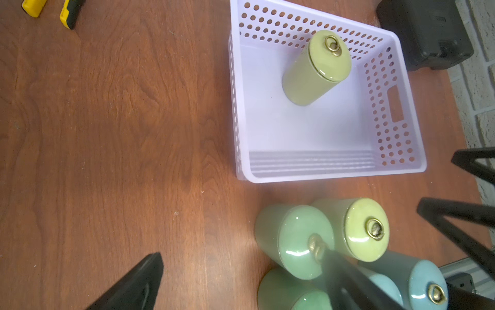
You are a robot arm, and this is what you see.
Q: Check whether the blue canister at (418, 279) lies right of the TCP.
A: Yes.
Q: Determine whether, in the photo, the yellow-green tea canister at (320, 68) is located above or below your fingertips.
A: The yellow-green tea canister at (320, 68) appears above the fingertips in the photo.
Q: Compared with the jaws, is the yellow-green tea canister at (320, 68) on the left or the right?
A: I'd say right.
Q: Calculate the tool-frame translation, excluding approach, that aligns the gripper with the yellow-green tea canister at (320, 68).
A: Shift 11.5 centimeters right and 8.3 centimeters up.
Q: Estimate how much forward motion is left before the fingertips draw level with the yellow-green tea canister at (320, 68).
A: 22.7 centimeters forward.
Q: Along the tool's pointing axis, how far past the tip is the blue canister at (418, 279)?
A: 8.4 centimeters.
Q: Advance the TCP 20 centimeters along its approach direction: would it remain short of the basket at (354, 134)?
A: Yes.
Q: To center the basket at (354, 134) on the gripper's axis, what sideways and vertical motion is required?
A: Go 23.6 centimeters right and 3.7 centimeters down.
